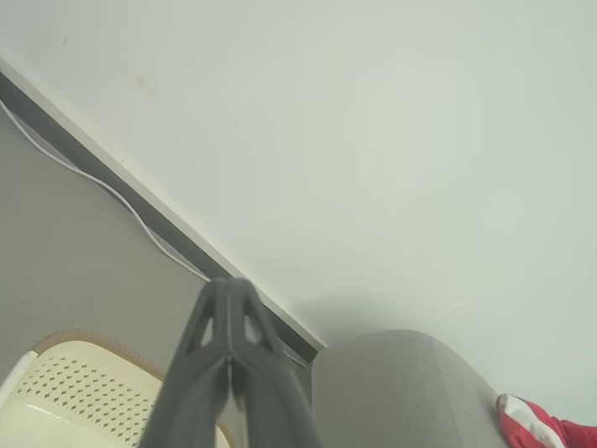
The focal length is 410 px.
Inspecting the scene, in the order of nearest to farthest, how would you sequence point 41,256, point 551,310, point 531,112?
point 41,256 < point 531,112 < point 551,310

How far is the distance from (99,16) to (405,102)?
48.1 cm

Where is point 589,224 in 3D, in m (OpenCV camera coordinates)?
(0.494, 0.002, 0.763)

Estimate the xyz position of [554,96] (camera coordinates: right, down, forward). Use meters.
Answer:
(0.364, -0.181, 0.647)

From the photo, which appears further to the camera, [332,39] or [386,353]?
[386,353]

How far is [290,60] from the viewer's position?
0.634 meters

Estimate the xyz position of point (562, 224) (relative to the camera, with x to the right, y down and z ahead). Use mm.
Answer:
(454, 2, 768)

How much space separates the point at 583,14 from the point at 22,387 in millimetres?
834

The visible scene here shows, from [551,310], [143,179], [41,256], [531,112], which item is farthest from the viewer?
[551,310]

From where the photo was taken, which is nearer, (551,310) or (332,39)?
(332,39)

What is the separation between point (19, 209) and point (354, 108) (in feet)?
1.798

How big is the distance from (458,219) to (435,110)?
212 mm

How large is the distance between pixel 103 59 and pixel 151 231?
32.6 centimetres

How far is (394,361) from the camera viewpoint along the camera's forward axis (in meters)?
0.713

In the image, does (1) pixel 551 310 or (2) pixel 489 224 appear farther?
(1) pixel 551 310

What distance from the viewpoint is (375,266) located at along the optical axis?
853 mm

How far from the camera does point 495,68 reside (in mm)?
630

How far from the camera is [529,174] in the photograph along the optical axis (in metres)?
0.718

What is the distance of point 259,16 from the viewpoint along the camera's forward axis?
60.1 centimetres

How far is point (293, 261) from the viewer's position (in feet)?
2.821

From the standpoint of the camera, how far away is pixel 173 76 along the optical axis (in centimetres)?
65.2

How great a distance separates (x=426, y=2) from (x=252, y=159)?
1.102 ft

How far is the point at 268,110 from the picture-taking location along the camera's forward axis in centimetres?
67.9
